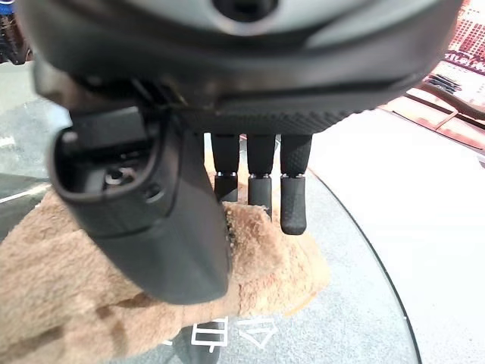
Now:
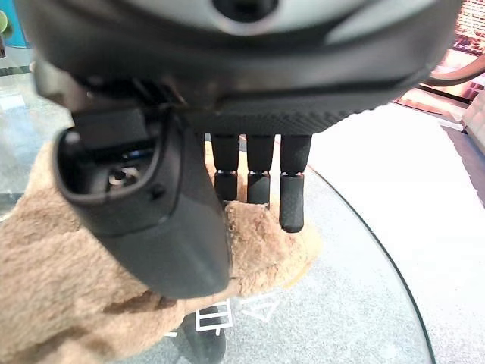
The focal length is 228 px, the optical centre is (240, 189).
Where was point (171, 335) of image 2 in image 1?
[167, 343]
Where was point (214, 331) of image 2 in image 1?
[208, 347]
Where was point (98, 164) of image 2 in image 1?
on the gripper
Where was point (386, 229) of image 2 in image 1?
[404, 263]
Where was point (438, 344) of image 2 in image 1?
out of view
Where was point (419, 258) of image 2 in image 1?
[435, 300]
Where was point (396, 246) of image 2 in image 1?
[413, 282]
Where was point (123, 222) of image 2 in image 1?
on the gripper
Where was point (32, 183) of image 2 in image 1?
hidden
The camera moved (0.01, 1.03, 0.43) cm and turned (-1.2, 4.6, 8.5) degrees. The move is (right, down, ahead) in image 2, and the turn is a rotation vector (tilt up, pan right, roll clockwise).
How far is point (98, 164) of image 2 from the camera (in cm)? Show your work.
In image 1: it moves with the camera, so can't triangulate
Depth by eye: about 6.1 cm
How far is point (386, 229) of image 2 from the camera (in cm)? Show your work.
In image 1: (404, 263)
Lens distortion: small
Corrected for the turn = (404, 263) rotated by (1.2, -4.6, -8.5) degrees = (385, 232)
Parallax in y = 232 - 229 = 3 px, too small to triangulate
Depth by eye: about 81.4 cm
